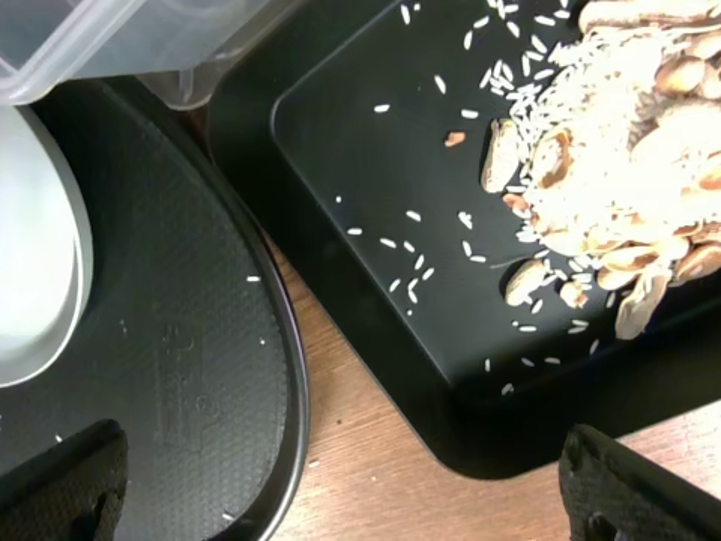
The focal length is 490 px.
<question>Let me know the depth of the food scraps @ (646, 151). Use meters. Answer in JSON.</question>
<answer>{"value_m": 0.174}</answer>
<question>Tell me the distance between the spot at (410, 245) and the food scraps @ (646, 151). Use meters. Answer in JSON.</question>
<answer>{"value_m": 0.093}</answer>
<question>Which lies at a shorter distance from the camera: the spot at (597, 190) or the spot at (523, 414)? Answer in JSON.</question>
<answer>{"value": "spot at (597, 190)"}</answer>
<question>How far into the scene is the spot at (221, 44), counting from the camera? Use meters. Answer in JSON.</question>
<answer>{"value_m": 0.191}</answer>
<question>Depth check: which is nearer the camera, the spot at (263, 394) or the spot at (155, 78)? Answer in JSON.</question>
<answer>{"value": "spot at (155, 78)"}</answer>
